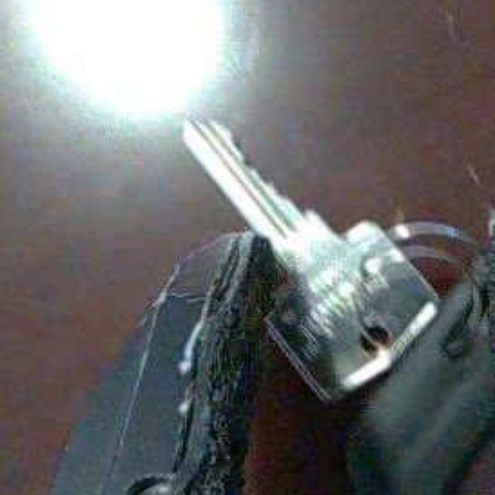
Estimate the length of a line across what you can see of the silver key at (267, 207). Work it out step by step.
True size ≈ 5.4 cm
Edge pixels: (197, 119), (393, 364)
Size in pixels = √((393 - 197)² + (364 - 119)²) = 314 px
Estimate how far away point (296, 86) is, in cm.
13.6
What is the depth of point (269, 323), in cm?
10.7
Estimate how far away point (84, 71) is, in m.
0.138
